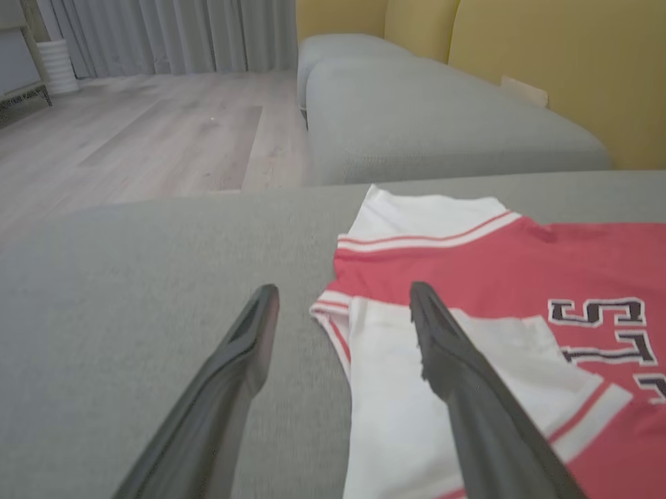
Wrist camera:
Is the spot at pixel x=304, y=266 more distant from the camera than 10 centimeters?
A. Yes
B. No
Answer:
A
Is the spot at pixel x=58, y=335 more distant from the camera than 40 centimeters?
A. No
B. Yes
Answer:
A
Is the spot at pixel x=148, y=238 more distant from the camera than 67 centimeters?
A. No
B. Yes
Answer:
A
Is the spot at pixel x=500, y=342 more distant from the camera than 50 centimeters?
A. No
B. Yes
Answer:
A
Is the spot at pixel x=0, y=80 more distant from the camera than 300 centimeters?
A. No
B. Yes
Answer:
A
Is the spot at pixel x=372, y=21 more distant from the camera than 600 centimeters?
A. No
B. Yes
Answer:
A
